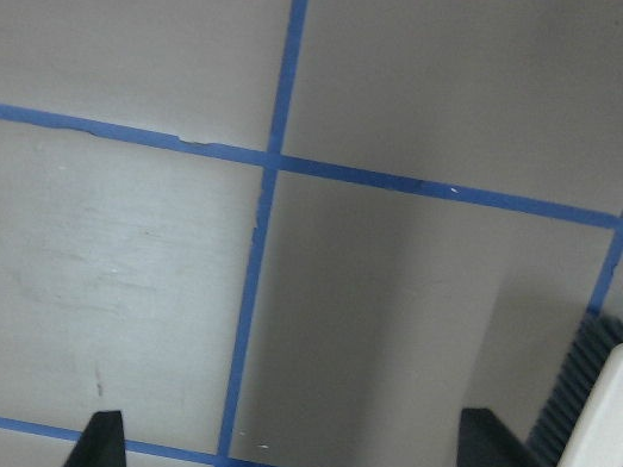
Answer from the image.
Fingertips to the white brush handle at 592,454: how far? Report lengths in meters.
My estimate: 0.309 meters.
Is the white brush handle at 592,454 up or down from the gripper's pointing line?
It's down in the gripper's frame.
